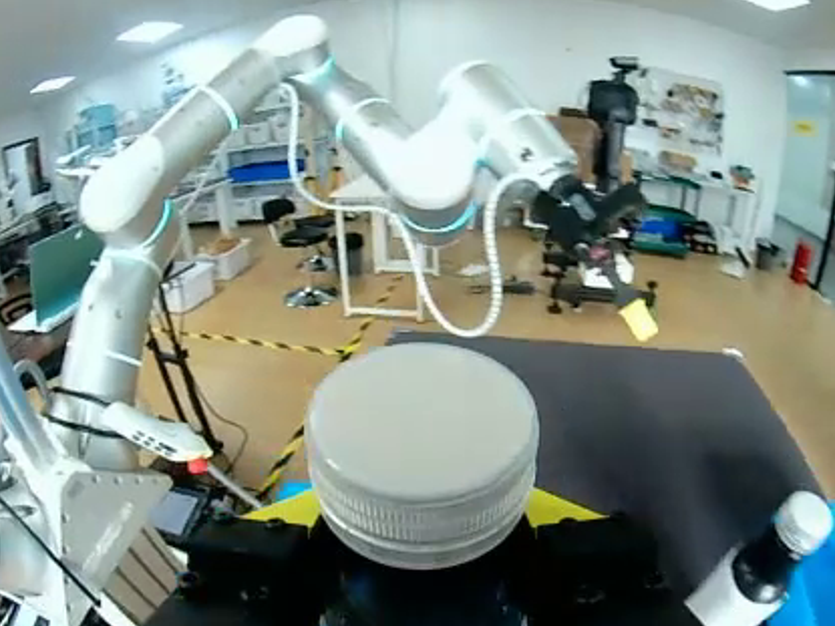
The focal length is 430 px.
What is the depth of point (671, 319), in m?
2.439
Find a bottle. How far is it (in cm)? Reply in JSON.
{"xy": [743, 588], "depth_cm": 20.1}
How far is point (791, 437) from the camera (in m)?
0.490
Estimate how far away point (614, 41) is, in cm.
318.0
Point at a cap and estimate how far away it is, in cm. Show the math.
Location: (421, 431)
Edge pixels: (308, 455), (534, 455)
Size in the image = 534 - 308 = 226 px
Physical size: about 4.1 cm
Distance from the camera = focal length * physical size / size in the image = 430 * 4.1 / 226 = 7.8 cm
